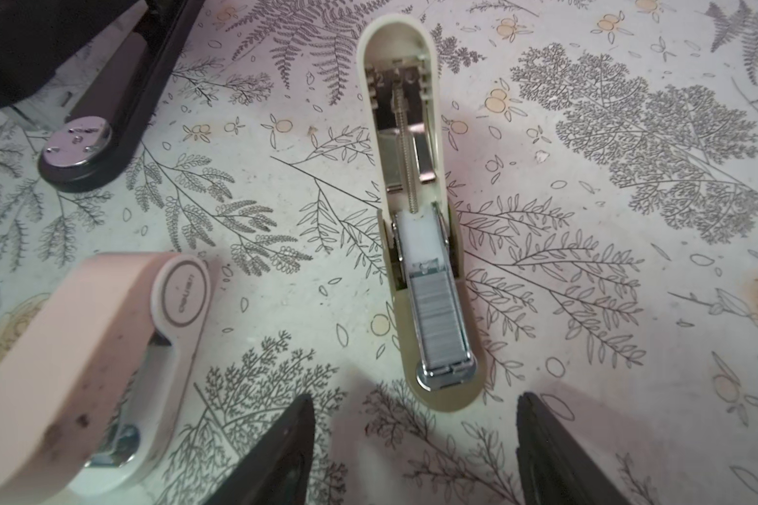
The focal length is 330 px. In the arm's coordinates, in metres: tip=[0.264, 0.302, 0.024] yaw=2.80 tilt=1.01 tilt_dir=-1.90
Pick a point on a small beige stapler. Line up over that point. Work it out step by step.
Small beige stapler: at (397, 55)
Going straight down, the gripper lands at: (412, 415)
Offset right in the image ≈ -0.003 m
Offset up in the image ≈ 0.079 m
Image right, in the arm's axes = (cos(yaw), sin(yaw)) = (cos(2.80), sin(2.80)) = (-0.942, 0.335)
Image up, in the arm's axes = (-sin(yaw), cos(yaw)) = (-0.335, -0.942)
Move = offset right × image right + offset up × image up = -0.003 × (-0.942, 0.335) + 0.079 × (-0.335, -0.942) = (-0.024, -0.075) m
Goal = tip + move = (0.264, 0.302) + (-0.024, -0.075) = (0.240, 0.227) m
Distance to move = √((-0.024)² + (-0.075)²) = 0.079 m
Lined up to begin with (within 0.02 m)? 0.079 ≥ 0.02, so no
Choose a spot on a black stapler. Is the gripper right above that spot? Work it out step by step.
Black stapler: at (31, 10)
Going straight down, the gripper lands at: (412, 415)
Offset right in the image ≈ -0.140 m
Offset up in the image ≈ 0.123 m
Image right, in the arm's axes = (cos(yaw), sin(yaw)) = (cos(2.80), sin(2.80)) = (-0.942, 0.335)
Image up, in the arm's axes = (-sin(yaw), cos(yaw)) = (-0.335, -0.942)
Move = offset right × image right + offset up × image up = -0.140 × (-0.942, 0.335) + 0.123 × (-0.335, -0.942) = (0.091, -0.163) m
Goal = tip + move = (0.264, 0.302) + (0.091, -0.163) = (0.355, 0.139) m
Distance to move = √(0.091² + (-0.163)²) = 0.187 m
Lined up (within 0.02 m)? 0.187 ≥ 0.02, so no
